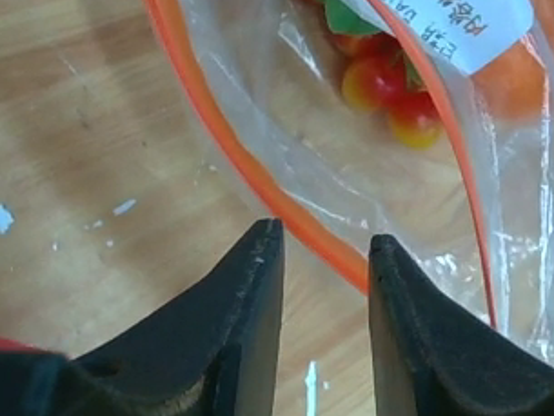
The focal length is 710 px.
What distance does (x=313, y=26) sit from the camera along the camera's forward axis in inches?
11.85

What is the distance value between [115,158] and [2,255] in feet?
0.16

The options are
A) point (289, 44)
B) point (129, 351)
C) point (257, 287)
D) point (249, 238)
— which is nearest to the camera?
point (129, 351)

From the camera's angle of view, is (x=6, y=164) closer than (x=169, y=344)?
No

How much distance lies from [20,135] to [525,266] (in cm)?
16.3

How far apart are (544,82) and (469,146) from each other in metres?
0.04

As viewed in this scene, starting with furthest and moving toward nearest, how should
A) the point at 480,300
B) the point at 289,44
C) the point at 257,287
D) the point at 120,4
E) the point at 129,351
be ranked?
the point at 480,300, the point at 289,44, the point at 120,4, the point at 257,287, the point at 129,351

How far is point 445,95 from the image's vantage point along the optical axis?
0.17 meters

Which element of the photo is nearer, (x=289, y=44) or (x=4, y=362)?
(x=4, y=362)

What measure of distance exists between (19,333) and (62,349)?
0.048 ft

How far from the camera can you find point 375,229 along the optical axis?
311 mm

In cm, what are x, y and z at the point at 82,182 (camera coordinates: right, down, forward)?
(-6.5, -0.9, 24.3)

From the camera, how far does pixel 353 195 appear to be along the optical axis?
30.6cm

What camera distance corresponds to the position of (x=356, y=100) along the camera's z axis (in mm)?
303

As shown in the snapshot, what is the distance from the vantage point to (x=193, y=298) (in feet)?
0.34

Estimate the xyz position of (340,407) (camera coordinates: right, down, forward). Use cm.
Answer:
(2.6, 8.1, 29.3)

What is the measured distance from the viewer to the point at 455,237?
338mm

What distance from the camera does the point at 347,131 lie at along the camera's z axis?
30.7cm

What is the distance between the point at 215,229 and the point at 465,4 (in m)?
0.13

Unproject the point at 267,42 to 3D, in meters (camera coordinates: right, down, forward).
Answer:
(-0.004, -0.068, 0.288)

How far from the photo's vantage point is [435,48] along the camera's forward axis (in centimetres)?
19.4

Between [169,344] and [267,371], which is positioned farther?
[267,371]

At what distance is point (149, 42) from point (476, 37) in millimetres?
123
